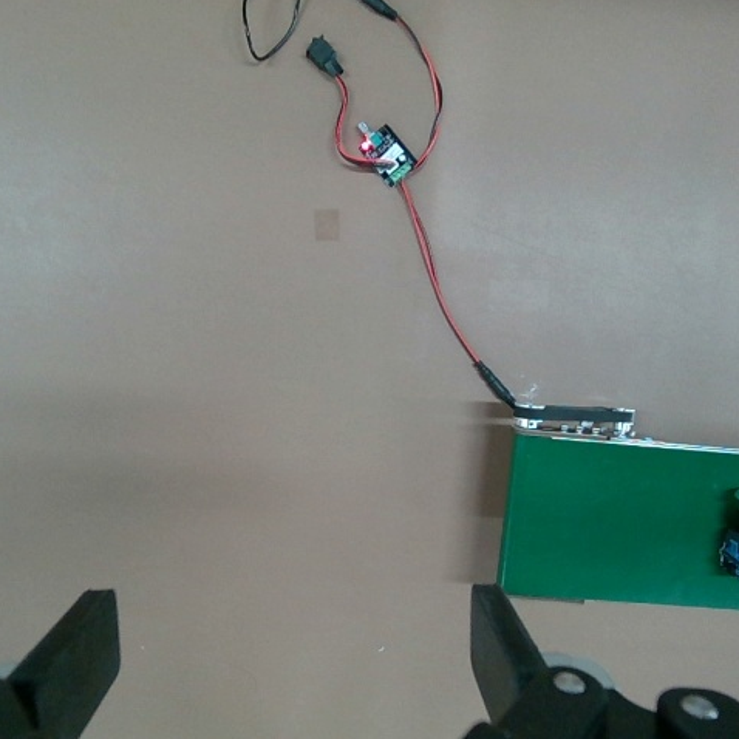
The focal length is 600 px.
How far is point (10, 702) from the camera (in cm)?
10.2
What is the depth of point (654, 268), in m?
0.59
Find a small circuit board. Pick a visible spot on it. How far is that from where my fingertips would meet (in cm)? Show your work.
Where the fingertips would meet: pixel (298, 601), depth ≈ 16.4 cm
Small circuit board: pixel (381, 144), depth ≈ 56.8 cm
Forward = object depth - fingertip depth = 56.8 - 16.4 = 40.4 cm
Right of the fingertips ≈ 5.3 cm
Down from the fingertips ≈ -28.1 cm
Total distance = √(forward² + right² + down²) = √(40.4² + 5.3² + (-28.1)²) = 49.5 cm
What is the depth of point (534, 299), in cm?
58.9
